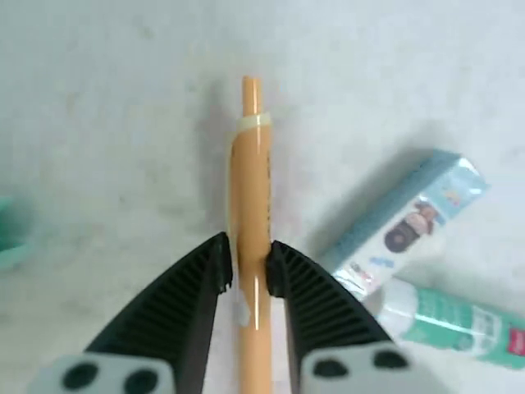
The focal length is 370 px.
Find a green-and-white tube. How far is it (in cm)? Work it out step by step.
Pixel: (459, 324)
Endpoints: (448, 349), (461, 298)
Size in pixels = √((461 - 448)² + (349 - 298)²) = 53 px
Real size ≈ 1.8 cm
Depth = focal length · real size / size in pixels = 370 · 1.8 / 53 = 12.6 cm
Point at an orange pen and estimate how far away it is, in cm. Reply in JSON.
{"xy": [250, 189], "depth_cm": 11.5}
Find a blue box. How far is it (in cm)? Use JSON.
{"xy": [410, 226], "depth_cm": 11.6}
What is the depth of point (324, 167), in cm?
13.8
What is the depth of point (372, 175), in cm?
13.9
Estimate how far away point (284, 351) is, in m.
0.154
